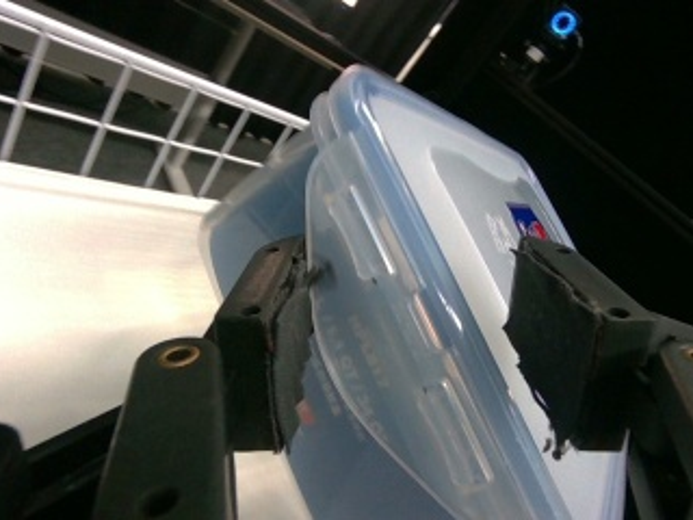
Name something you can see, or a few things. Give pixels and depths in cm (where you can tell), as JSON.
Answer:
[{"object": "basket rails", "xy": [72, 87]}, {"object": "container", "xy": [397, 237], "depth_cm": 9.9}]

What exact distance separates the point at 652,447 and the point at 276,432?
0.058 metres

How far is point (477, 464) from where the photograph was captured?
3.83 inches

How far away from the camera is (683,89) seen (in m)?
1.326

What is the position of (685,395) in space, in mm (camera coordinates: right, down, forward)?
(44, 18, 58)

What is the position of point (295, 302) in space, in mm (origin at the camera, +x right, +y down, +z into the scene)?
(-9, 8, 88)

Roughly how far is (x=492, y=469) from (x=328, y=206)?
0.068 metres

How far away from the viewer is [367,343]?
108mm

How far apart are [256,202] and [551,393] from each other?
4.43 inches

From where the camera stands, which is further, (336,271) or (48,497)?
(336,271)

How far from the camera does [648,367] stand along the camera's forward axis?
6.9 centimetres

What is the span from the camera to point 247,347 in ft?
0.248

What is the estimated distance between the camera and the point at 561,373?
0.265 ft

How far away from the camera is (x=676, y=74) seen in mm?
1341

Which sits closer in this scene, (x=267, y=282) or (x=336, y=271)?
(x=267, y=282)

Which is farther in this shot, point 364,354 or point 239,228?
point 239,228

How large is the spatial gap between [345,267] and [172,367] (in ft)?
0.165

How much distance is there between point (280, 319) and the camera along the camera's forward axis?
0.258ft
